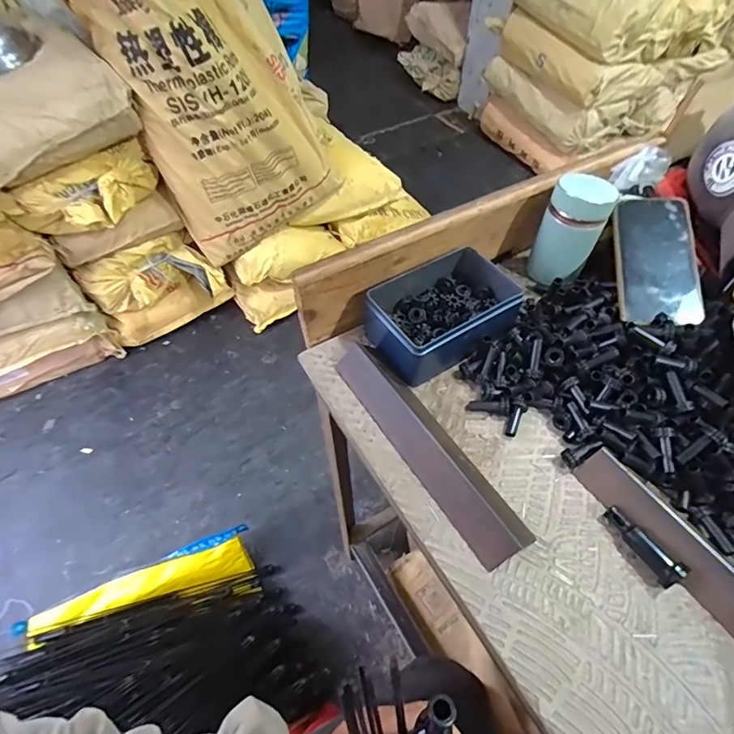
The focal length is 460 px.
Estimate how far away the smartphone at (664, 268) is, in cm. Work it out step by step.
Opposite edges: (637, 197), (646, 324)
Real span across the line of sight ≈ 13.8 cm
Span in pixels = √((646 − 637)² + (324 − 197)²) = 127 px
Depth = focal length × real span ÷ span in pixels = 460 × 13.8 ÷ 127 = 50.0 cm
